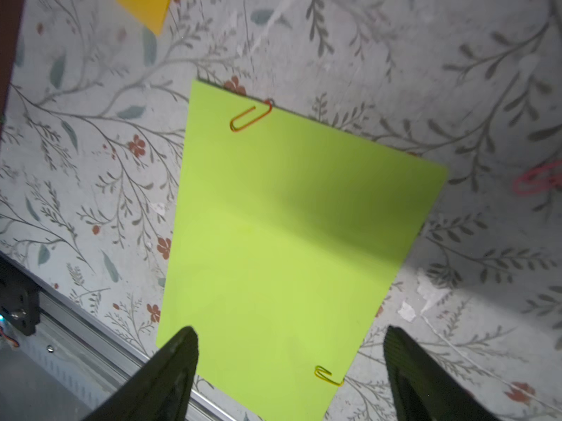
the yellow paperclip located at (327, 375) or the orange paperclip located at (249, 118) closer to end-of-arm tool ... yellow paperclip
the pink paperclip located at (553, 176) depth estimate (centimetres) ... 10.0
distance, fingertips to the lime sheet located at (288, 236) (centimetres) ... 6.1
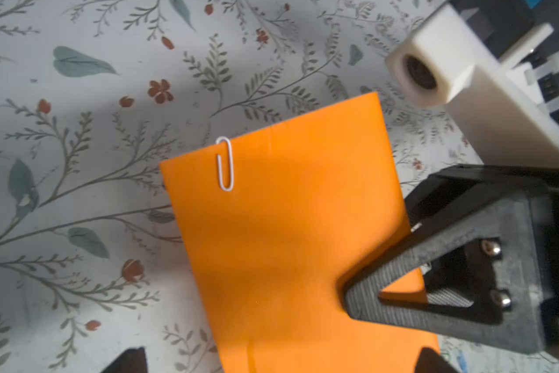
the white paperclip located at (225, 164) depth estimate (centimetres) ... 13.0
